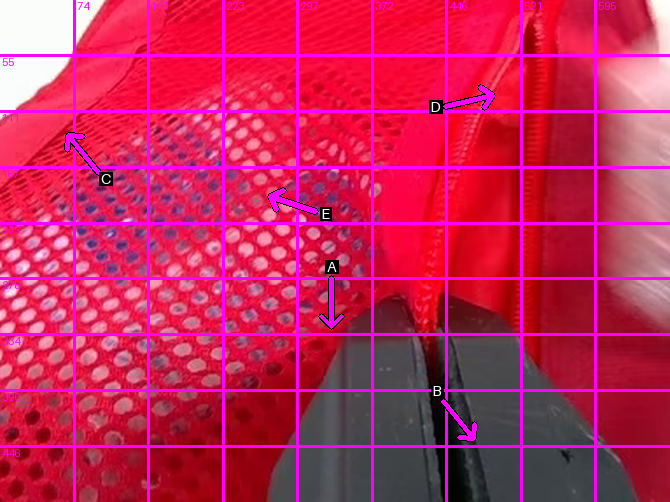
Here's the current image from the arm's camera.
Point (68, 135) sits 16.3 cm from the camera.
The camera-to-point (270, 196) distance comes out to 12.7 cm.
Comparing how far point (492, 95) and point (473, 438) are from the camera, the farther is point (492, 95).
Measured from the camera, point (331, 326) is 10.8 cm away.
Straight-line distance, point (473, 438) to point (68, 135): 13.2 cm.
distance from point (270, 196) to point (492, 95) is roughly 4.8 cm
